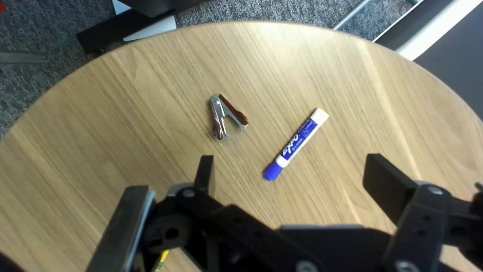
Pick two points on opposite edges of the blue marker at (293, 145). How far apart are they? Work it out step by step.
Physical size ≈ 13.0 cm
Opposite edges: (265, 179), (323, 111)
Size in the image = √((323 - 265)² + (179 - 111)²) = 89 px
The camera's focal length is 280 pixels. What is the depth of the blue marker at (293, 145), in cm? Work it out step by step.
Distance = focal length × physical size / size in the image = 280 × 13.0 / 89 = 40.9 cm
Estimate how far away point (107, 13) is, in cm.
100.8
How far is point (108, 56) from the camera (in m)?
0.359
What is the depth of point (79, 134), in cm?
38.2
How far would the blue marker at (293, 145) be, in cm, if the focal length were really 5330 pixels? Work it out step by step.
Distance = focal length × physical size / size in the image = 5330 × 13.0 / 89 = 778.5 cm
